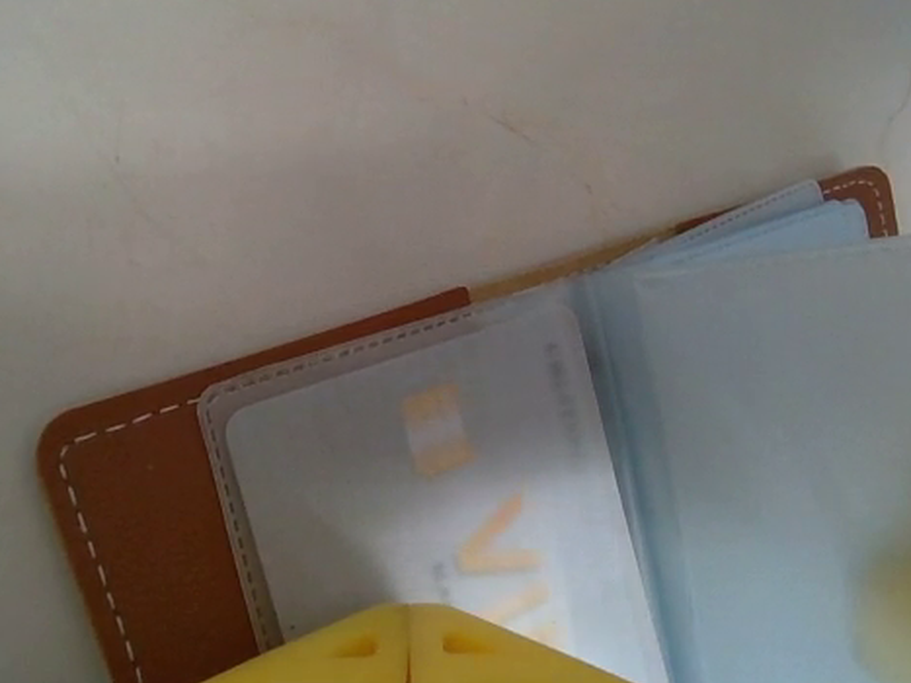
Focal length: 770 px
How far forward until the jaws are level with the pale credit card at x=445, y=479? Approximately 1.3 cm
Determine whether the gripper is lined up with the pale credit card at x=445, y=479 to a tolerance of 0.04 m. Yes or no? Yes
